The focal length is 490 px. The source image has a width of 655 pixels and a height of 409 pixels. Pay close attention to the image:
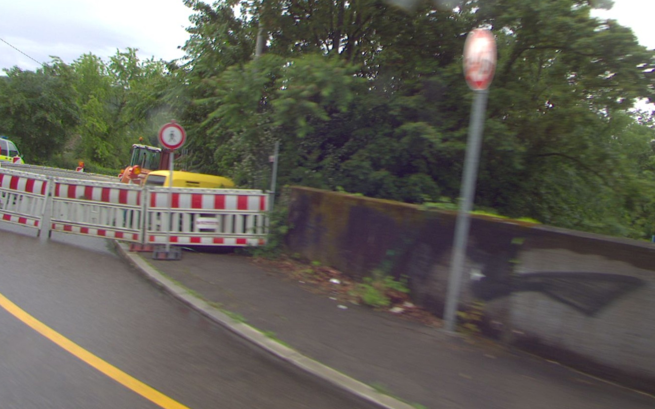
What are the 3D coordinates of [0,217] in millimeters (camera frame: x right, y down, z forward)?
(-6305, 248, 9426)

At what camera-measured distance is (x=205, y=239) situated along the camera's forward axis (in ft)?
28.2

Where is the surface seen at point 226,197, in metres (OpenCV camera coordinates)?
(-1.79, -0.12, 8.62)

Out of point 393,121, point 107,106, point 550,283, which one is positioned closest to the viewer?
point 550,283

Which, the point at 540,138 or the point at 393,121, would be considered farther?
the point at 393,121

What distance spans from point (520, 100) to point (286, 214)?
5.30 meters

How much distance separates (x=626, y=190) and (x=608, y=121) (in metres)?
5.13

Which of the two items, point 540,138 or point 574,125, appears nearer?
point 574,125

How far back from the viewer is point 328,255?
7435 millimetres

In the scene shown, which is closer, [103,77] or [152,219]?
[152,219]

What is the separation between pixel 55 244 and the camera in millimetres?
8883

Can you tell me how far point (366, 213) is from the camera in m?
6.78

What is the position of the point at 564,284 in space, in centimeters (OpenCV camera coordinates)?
(222, 71, 457)

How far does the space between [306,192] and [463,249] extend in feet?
11.3

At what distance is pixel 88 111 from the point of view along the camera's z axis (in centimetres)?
4570

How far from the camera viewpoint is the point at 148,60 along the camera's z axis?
5154 centimetres

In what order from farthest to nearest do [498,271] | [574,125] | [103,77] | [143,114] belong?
[103,77]
[143,114]
[574,125]
[498,271]

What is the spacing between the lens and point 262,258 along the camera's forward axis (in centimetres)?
845

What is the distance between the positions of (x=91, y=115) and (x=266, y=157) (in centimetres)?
4163

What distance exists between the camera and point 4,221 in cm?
937

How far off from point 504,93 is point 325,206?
463 centimetres

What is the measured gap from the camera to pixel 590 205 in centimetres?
1472

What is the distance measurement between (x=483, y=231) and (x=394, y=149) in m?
4.10
